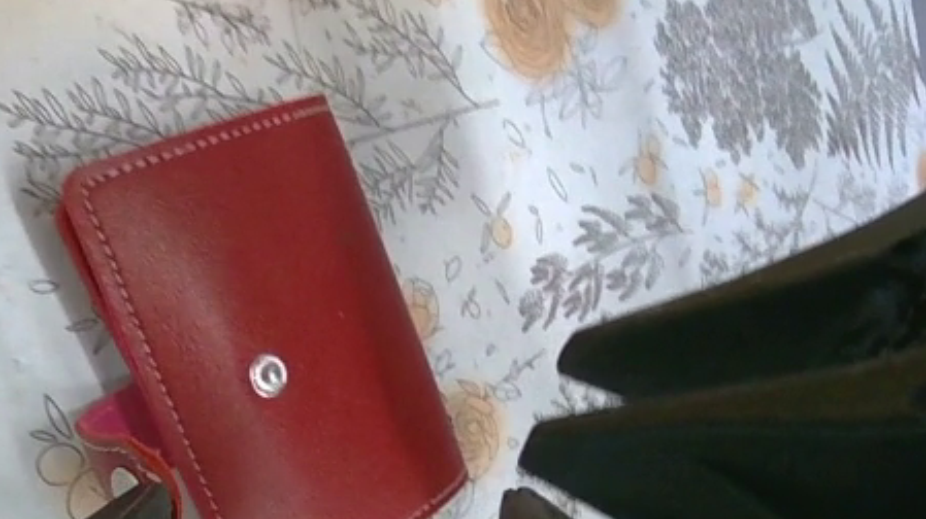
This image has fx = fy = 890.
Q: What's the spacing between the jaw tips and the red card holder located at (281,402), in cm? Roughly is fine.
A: 5 cm, roughly.
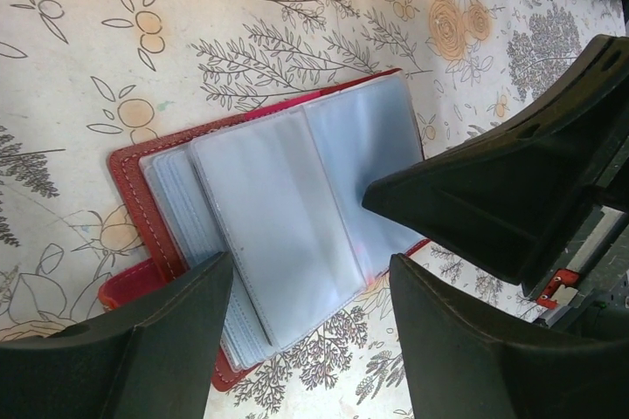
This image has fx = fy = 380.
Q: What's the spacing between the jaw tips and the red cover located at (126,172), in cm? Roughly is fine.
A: 8 cm, roughly.
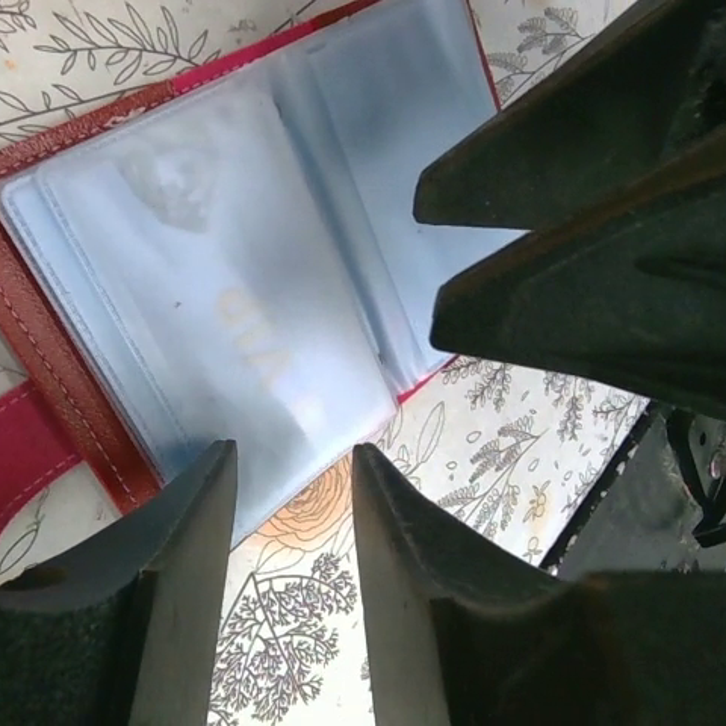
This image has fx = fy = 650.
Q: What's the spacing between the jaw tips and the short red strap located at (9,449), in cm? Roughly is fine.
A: 6 cm, roughly.
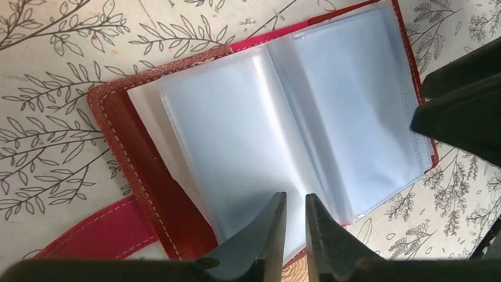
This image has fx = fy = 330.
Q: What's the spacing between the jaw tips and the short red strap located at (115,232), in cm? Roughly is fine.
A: 7 cm, roughly.
